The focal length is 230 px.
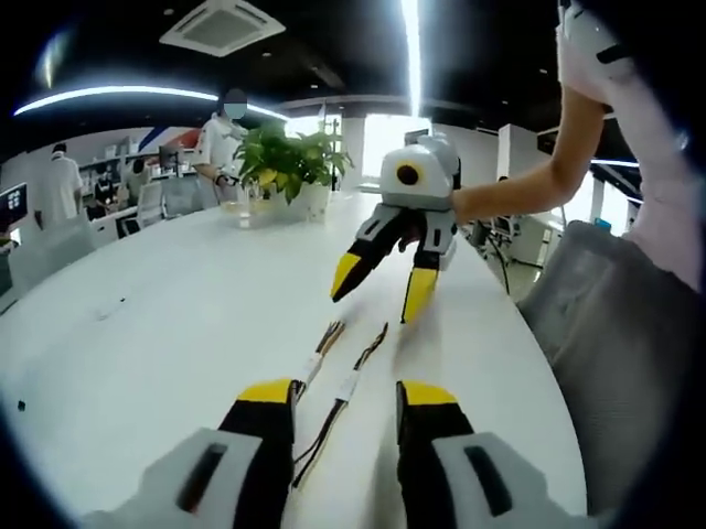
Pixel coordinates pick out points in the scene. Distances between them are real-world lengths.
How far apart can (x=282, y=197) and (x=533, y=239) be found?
389.8 centimetres

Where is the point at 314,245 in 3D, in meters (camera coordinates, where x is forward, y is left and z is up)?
(0.495, 0.081, 0.059)

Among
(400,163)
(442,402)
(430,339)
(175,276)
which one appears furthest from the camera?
(175,276)

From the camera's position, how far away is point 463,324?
251mm

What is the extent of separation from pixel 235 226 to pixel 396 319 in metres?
0.591

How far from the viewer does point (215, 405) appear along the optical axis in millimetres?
134

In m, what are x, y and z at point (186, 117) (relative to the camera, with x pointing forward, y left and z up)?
(3.535, 3.966, 3.721)

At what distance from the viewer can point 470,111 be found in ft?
11.272

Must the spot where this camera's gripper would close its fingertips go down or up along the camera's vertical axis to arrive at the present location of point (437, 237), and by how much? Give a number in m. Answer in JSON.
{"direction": "up", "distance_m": 0.085}

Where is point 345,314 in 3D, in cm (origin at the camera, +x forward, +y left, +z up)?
(26.5, 0.8, -4.8)

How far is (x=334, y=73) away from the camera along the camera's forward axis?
309.2 cm

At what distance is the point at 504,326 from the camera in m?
0.244

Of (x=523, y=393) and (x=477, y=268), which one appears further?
(x=477, y=268)

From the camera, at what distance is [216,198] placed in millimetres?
1172

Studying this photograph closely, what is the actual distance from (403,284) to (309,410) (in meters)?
0.237

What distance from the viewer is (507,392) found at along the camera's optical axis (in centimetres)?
15.2

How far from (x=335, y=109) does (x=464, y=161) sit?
328.7 centimetres

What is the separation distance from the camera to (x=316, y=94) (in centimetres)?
403.3

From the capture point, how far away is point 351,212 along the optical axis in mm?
903

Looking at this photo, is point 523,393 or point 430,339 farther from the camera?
point 430,339

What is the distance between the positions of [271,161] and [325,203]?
8.33 inches

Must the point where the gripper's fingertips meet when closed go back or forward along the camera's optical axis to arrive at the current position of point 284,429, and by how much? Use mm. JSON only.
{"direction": "back", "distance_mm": 57}

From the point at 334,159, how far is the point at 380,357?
2.078 ft

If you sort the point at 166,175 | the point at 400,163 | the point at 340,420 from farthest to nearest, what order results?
1. the point at 166,175
2. the point at 400,163
3. the point at 340,420

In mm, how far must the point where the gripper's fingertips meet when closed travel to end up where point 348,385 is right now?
60

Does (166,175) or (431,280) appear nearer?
(431,280)

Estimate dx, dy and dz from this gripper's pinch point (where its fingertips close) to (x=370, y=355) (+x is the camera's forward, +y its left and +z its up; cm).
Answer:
(8.1, -1.9, -2.6)
